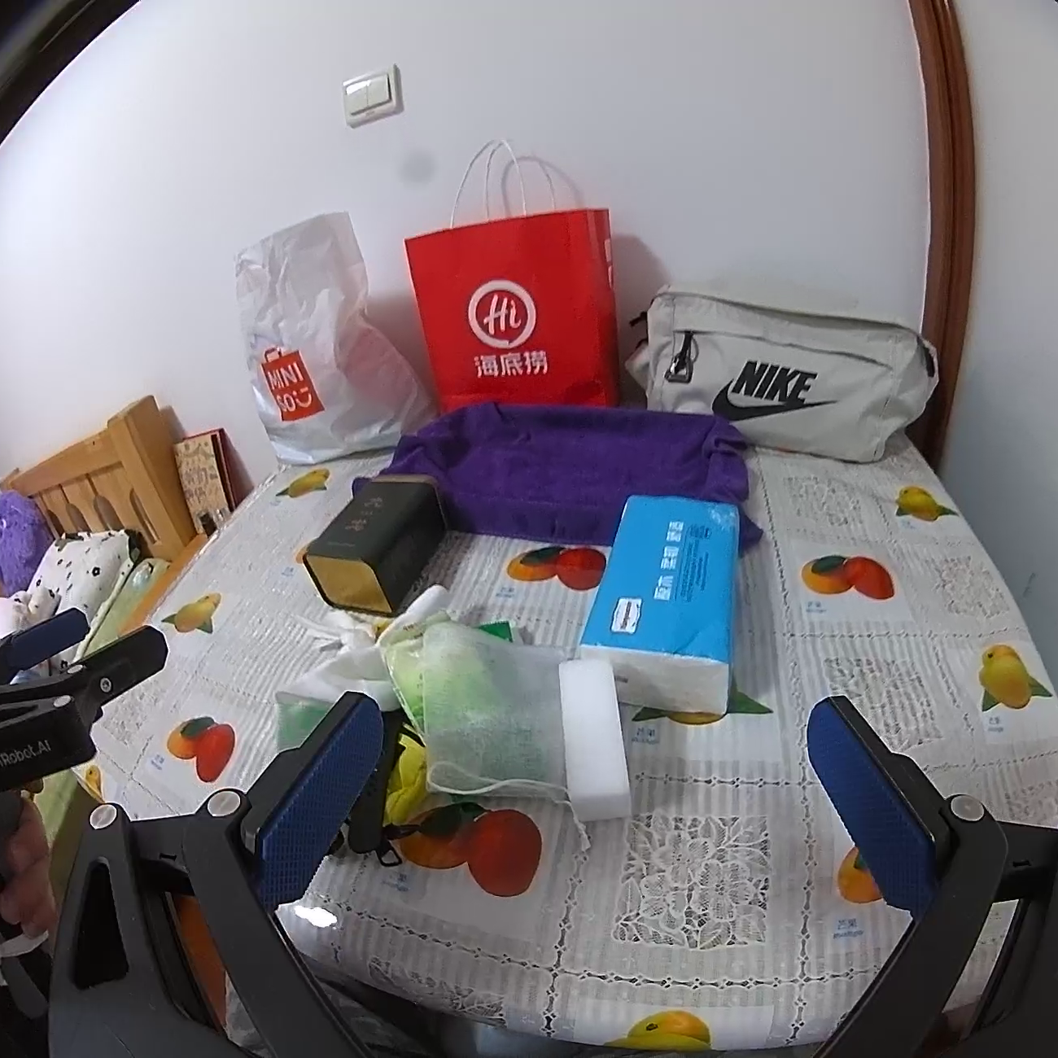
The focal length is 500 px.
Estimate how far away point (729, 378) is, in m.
0.53
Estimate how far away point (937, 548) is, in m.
0.40
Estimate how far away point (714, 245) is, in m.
0.57
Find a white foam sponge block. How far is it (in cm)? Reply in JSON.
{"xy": [596, 737], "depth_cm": 24.0}
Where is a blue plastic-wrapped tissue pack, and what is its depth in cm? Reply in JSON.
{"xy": [663, 603], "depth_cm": 30.0}
